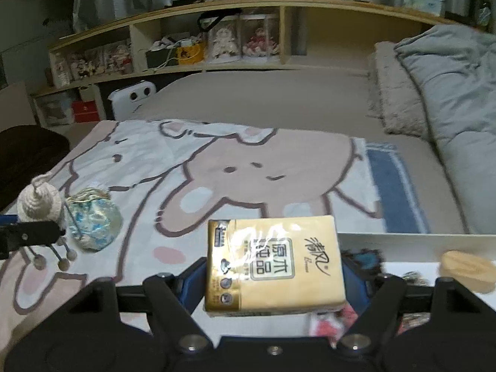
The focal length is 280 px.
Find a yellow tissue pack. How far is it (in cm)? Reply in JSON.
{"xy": [266, 265], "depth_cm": 12.4}
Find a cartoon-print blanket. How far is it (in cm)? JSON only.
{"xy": [170, 175], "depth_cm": 49.9}
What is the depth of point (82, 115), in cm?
133.3
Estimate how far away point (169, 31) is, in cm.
121.0
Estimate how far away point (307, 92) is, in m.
0.864
